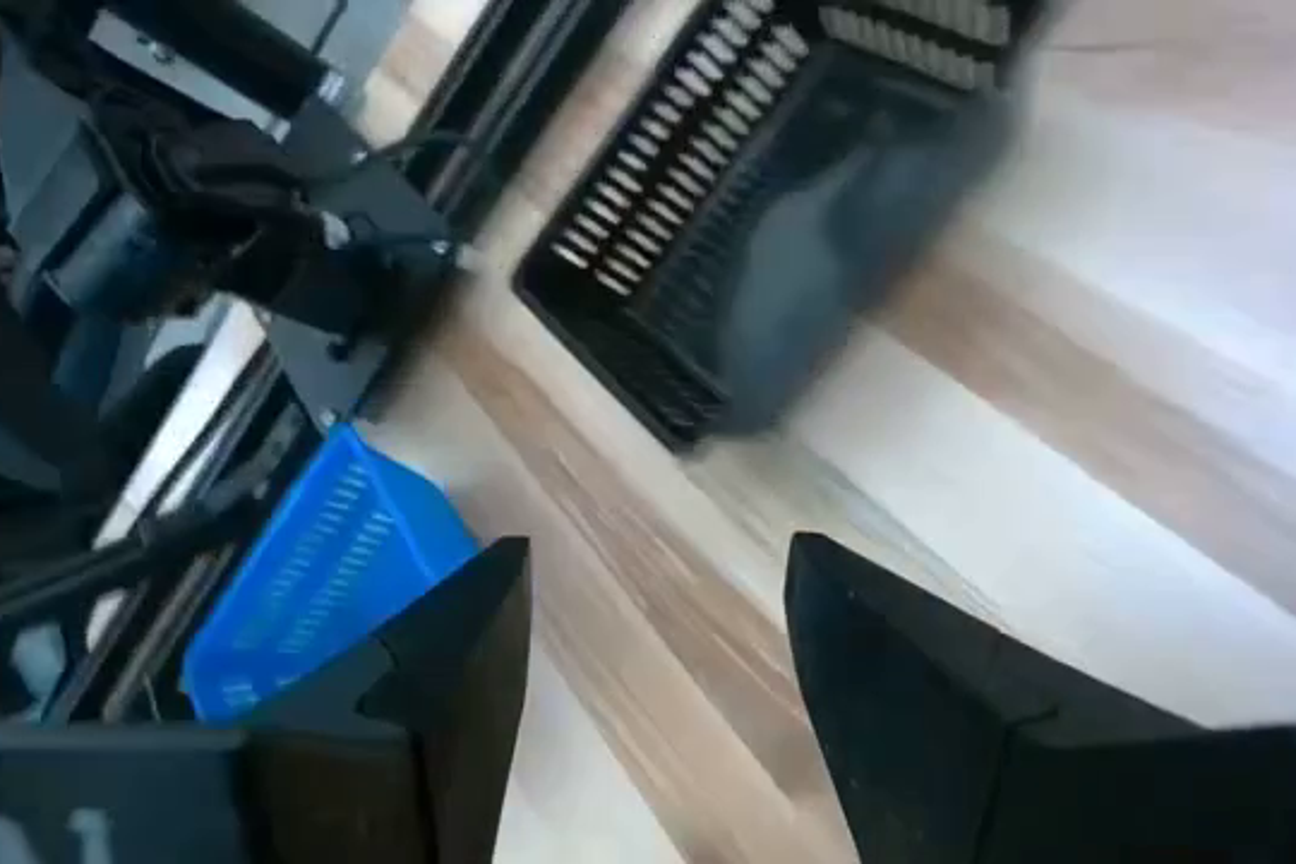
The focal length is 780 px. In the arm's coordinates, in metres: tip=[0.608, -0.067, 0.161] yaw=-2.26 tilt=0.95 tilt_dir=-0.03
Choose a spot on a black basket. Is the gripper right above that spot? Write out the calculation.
Black basket: at (692, 284)
Where the gripper would land: (977, 639)
Offset right in the picture ≈ -0.078 m
Offset up in the picture ≈ 0.137 m
Picture right, in the arm's axes = (cos(yaw), sin(yaw)) = (cos(-2.26), sin(-2.26)) = (-0.636, -0.772)
Picture up, in the arm's axes = (-sin(yaw), cos(yaw)) = (0.772, -0.636)
Move = offset right * picture right + offset up * picture up = -0.078 * (-0.636, -0.772) + 0.137 * (0.772, -0.636) = (0.155, -0.027) m
Target = tip + move = (0.608, -0.067) + (0.155, -0.027) = (0.763, -0.094) m
Distance to move = sqrt(0.155^2 + (-0.027)^2) = 0.157 m
Lined up (within 0.02 m)? 0.157 >= 0.02, so no
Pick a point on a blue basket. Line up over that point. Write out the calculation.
Blue basket: at (363, 543)
Where the gripper would land: (977, 639)
Offset right in the picture ≈ -0.258 m
Offset up in the picture ≈ 0.055 m
Picture right, in the arm's axes = (cos(yaw), sin(yaw)) = (cos(-2.26), sin(-2.26)) = (-0.636, -0.772)
Picture up, in the arm's axes = (-sin(yaw), cos(yaw)) = (0.772, -0.636)
Move = offset right * picture right + offset up * picture up = -0.258 * (-0.636, -0.772) + 0.055 * (0.772, -0.636) = (0.207, 0.164) m
Target = tip + move = (0.608, -0.067) + (0.207, 0.164) = (0.815, 0.097) m
Distance to move = sqrt(0.207^2 + 0.164^2) = 0.264 m
Lined up already (within 0.02 m)? 0.264 >= 0.02, so no
